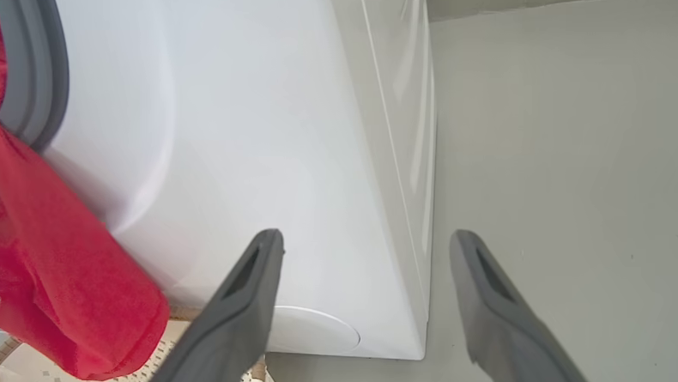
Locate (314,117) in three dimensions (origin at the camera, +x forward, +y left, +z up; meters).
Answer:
(0.198, 0.012, 0.035)

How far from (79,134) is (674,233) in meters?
0.56

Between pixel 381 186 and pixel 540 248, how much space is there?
313mm

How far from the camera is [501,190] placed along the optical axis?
1.751ft

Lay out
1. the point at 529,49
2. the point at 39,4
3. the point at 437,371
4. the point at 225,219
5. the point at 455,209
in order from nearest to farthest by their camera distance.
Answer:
the point at 39,4, the point at 225,219, the point at 437,371, the point at 455,209, the point at 529,49

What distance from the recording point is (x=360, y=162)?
217 millimetres

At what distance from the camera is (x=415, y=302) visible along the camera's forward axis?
352 millimetres

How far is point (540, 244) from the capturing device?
470 mm

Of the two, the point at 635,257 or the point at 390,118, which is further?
the point at 635,257

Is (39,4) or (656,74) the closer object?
(39,4)

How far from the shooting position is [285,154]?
22.0 centimetres

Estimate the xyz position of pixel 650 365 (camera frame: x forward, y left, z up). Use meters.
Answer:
(0.364, -0.276, -0.155)

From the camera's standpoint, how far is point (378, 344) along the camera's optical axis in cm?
38.7

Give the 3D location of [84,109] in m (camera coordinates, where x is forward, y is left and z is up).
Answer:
(0.243, 0.147, 0.047)

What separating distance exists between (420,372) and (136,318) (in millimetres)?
263

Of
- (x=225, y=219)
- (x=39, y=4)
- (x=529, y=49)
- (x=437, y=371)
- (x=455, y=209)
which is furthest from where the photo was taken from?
(x=529, y=49)

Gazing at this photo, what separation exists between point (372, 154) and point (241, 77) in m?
0.07

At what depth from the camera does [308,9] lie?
0.518ft

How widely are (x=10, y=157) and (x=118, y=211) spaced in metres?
0.07

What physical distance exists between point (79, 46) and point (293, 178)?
5.00 inches

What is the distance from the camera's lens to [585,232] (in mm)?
464

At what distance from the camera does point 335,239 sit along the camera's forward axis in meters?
0.27

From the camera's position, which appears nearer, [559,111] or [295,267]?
[295,267]
